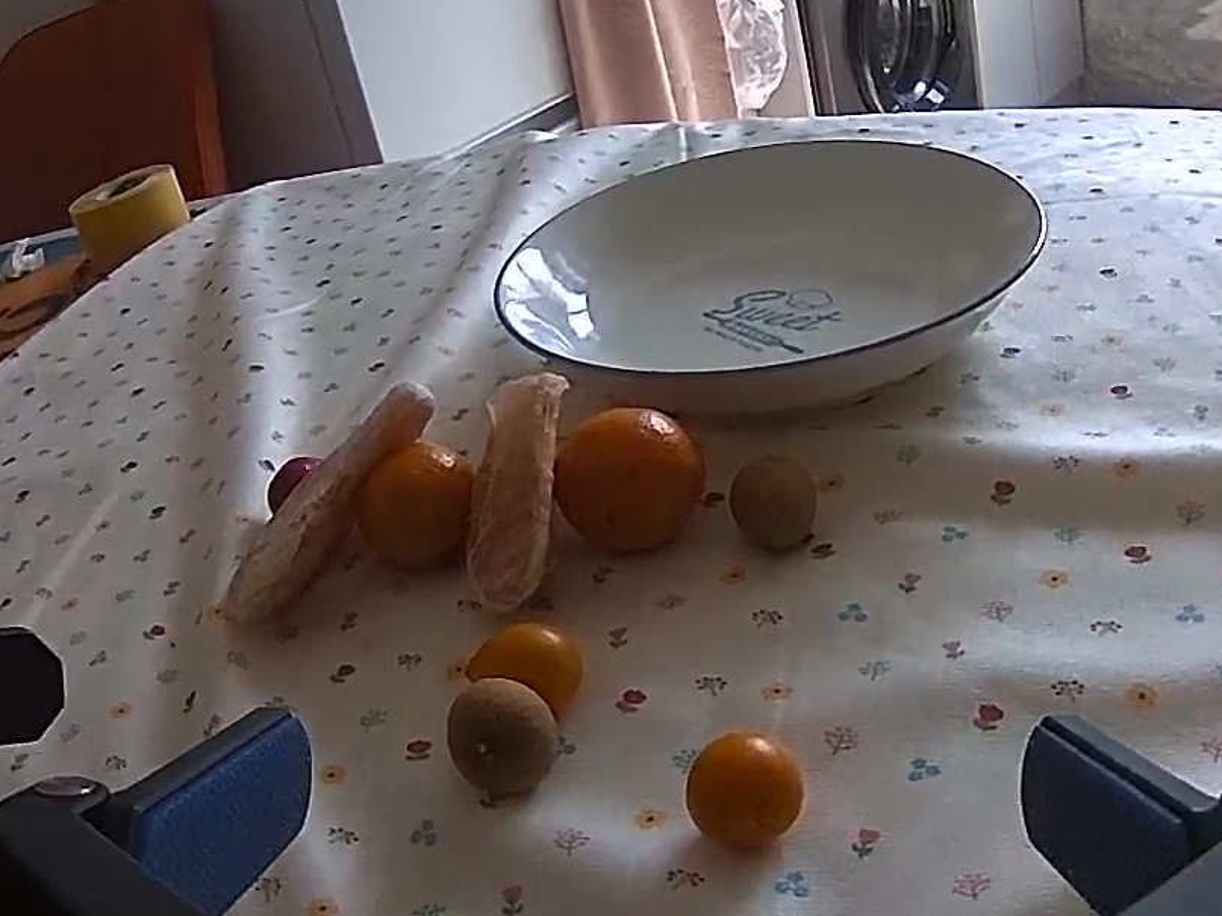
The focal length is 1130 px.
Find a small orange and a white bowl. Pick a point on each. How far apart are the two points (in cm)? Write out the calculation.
Small orange: pixel (630, 470), depth: about 31.4 cm
White bowl: pixel (791, 271), depth: about 46.1 cm
Offset in the image plane: about 10.0 cm
Depth offset = 46.1 - 31.4 = 14.7 cm
Distance = sqrt(offset in the image plane^2 + depth offset^2) = sqrt(10.0^2 + 14.7^2) = 17.8 cm
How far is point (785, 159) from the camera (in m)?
0.49
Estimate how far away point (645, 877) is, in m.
0.23
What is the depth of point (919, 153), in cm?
46.3
